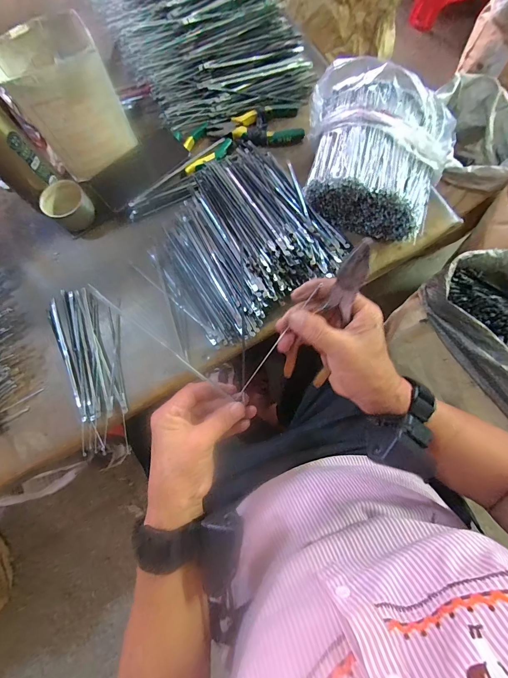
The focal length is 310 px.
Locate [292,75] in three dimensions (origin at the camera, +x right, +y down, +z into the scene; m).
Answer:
(0.066, -0.448, 0.527)

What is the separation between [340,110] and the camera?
44.0cm

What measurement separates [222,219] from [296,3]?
81.9cm

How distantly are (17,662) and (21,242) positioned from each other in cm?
120.4

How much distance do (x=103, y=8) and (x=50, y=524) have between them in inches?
47.27

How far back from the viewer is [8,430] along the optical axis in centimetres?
42.5

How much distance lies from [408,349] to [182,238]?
0.468 meters

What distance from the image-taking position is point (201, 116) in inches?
20.00

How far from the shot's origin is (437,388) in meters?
0.593

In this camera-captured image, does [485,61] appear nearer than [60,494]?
No

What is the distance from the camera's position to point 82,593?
931 mm

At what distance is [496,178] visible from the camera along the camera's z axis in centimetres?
68.6

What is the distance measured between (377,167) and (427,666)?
0.466 meters

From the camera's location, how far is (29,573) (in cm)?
92.8

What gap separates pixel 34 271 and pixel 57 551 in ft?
2.945

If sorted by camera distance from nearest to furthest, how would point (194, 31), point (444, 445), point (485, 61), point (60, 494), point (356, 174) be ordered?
1. point (444, 445)
2. point (356, 174)
3. point (194, 31)
4. point (60, 494)
5. point (485, 61)

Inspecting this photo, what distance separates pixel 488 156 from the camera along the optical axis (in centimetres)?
89.2

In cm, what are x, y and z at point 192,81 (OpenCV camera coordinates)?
(-9.6, -40.5, 48.9)

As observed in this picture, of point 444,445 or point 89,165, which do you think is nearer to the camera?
point 444,445

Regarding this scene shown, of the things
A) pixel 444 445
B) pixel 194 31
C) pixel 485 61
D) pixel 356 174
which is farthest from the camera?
pixel 485 61

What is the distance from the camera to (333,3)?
2.557 feet

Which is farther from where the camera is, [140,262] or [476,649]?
[140,262]

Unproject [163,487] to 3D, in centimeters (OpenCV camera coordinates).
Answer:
(-7.8, 12.7, 26.5)
